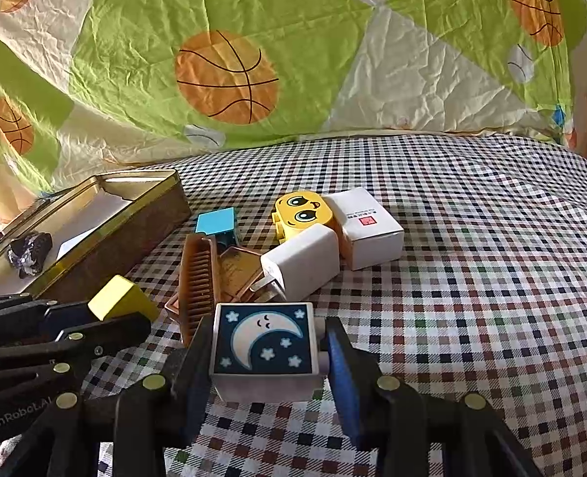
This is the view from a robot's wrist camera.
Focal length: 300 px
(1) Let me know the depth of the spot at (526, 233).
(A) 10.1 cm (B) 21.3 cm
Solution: B
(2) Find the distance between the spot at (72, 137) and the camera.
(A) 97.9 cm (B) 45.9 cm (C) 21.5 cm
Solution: B
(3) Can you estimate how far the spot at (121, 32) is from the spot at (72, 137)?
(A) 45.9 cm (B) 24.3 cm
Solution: B
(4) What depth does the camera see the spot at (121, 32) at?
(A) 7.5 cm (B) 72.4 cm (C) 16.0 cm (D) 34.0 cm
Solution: D
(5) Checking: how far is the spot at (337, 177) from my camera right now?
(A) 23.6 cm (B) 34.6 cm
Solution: B
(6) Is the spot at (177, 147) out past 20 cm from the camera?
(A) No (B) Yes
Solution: B
